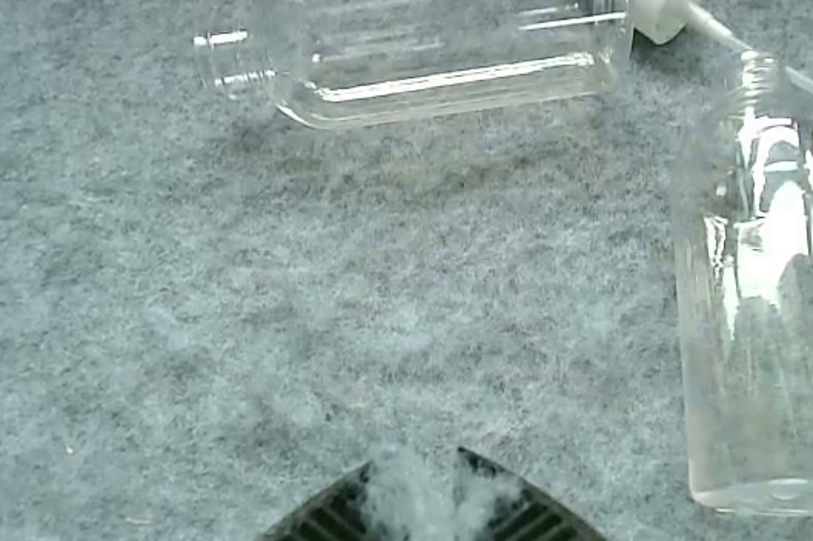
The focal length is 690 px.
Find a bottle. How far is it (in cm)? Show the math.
Position in the image: (340, 59)
Edge pixels: (197, 59), (627, 59)
Span in pixels = 627 - 197 = 430 px
Physical span ≈ 13.0 cm
Depth = focal length · physical span / span in pixels = 690 · 13.0 / 430 = 20.9 cm
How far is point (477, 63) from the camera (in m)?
0.208
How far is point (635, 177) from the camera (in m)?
0.194
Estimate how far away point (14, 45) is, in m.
0.219
